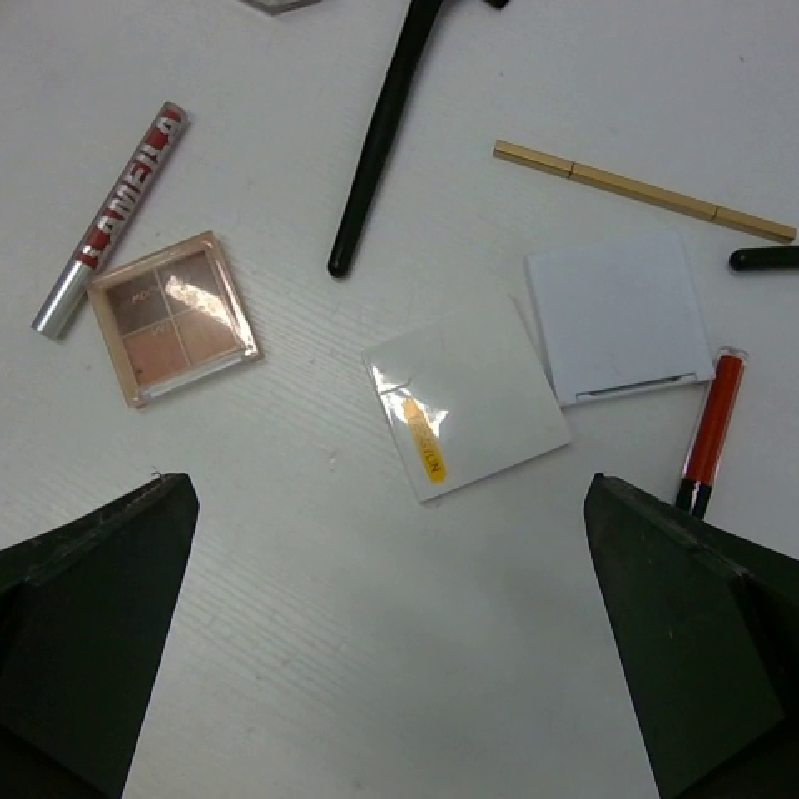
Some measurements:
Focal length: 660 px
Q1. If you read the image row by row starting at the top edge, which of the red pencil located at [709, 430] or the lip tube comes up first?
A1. the lip tube

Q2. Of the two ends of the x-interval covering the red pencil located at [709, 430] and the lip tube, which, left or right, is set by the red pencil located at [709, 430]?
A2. right

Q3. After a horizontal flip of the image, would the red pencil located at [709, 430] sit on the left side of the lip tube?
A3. yes

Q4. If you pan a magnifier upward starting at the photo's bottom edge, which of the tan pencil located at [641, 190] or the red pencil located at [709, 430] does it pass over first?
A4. the red pencil

